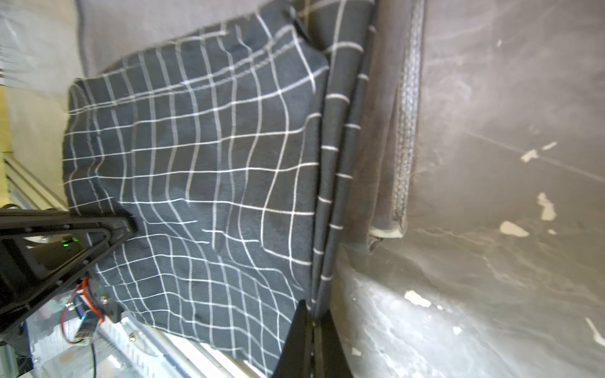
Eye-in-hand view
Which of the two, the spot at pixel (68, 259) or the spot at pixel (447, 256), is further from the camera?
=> The spot at pixel (68, 259).
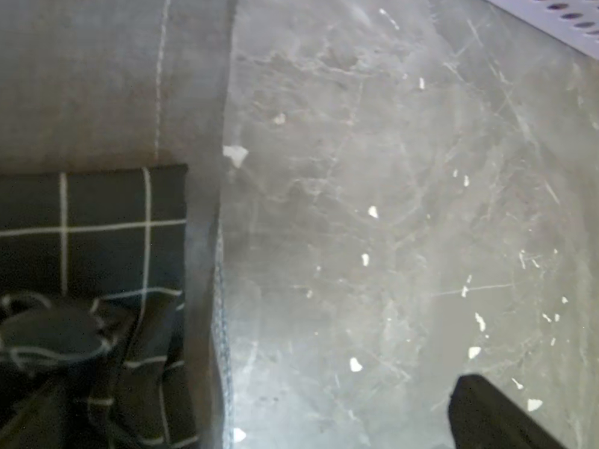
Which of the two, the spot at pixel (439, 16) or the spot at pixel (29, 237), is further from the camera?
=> The spot at pixel (439, 16).
